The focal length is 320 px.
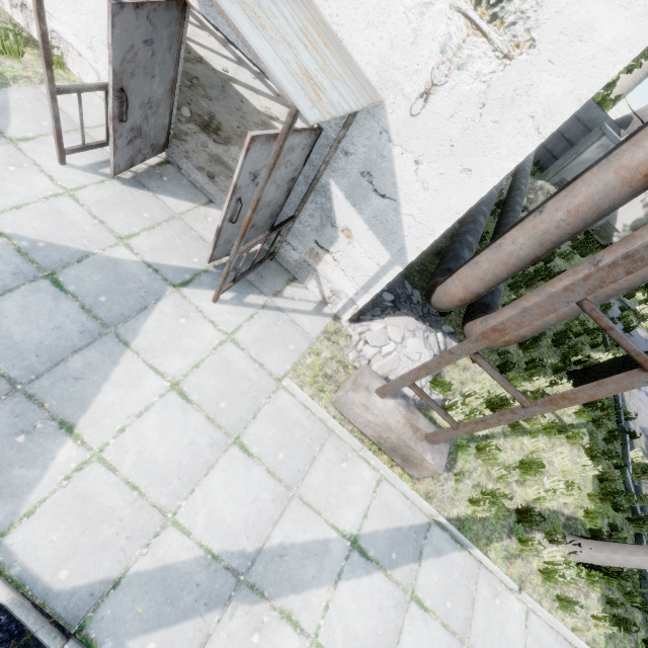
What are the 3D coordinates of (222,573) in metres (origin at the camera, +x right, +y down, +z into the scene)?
(-1.05, 2.57, 3.33)

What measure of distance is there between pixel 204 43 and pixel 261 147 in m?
7.03

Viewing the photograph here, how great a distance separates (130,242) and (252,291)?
1.83 m

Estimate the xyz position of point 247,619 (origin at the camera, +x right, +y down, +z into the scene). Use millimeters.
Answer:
(-768, 2964, 3254)

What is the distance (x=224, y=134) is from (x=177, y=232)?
2944 mm

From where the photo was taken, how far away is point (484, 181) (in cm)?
358

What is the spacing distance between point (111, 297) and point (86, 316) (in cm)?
38

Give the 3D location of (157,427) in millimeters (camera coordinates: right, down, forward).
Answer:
(-1890, 1177, 3676)

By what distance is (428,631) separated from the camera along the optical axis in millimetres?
4027

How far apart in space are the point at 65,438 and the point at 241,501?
1.93 m

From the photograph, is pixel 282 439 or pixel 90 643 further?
pixel 282 439

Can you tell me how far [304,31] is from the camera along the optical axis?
3004 millimetres

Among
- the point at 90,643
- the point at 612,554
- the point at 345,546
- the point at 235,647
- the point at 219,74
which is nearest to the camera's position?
the point at 90,643

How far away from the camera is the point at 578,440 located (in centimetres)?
729

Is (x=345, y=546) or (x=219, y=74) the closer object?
(x=345, y=546)

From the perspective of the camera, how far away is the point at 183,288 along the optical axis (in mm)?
4668

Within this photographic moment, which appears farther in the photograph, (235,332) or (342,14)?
(235,332)

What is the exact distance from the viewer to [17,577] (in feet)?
8.80

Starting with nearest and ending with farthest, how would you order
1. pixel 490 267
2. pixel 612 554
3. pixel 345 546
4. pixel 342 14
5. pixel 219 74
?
pixel 342 14
pixel 345 546
pixel 490 267
pixel 612 554
pixel 219 74

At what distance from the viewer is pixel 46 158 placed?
4.61 m

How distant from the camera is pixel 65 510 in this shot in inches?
118

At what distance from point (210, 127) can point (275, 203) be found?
3171 millimetres

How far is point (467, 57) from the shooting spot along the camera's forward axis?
10.1 ft
